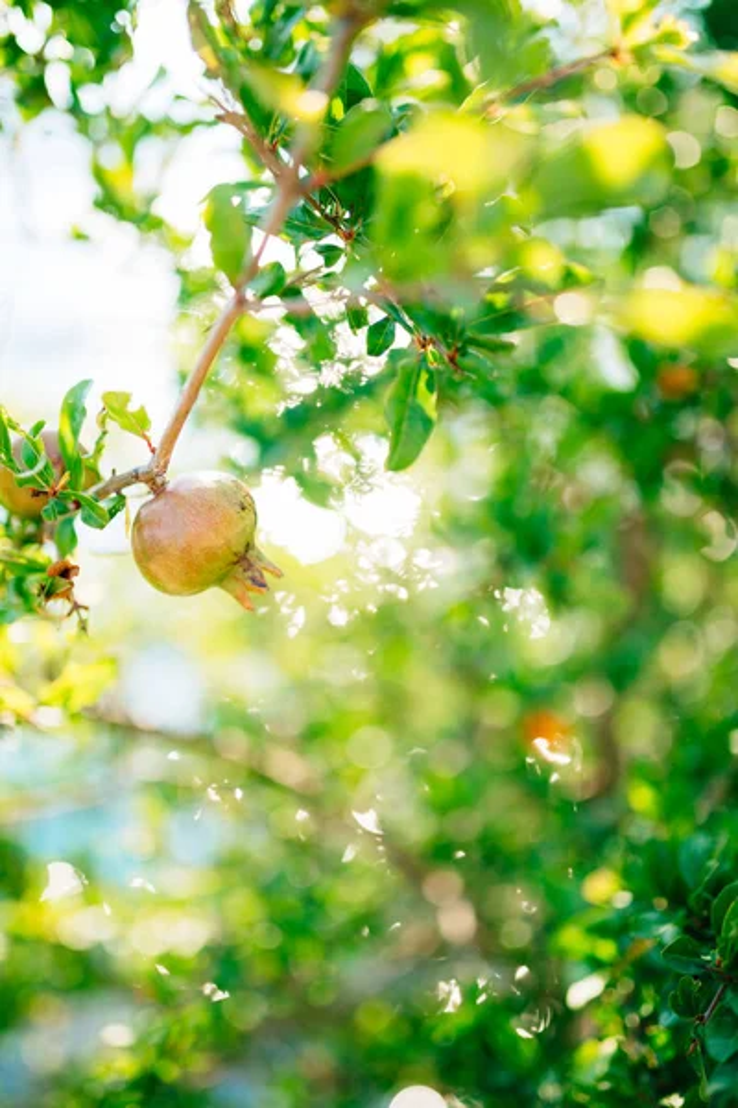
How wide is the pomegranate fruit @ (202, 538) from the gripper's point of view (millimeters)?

76 mm

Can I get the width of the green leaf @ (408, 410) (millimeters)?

26 mm

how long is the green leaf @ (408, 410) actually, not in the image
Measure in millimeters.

62 mm

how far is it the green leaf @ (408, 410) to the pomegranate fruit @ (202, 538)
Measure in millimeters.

141 mm

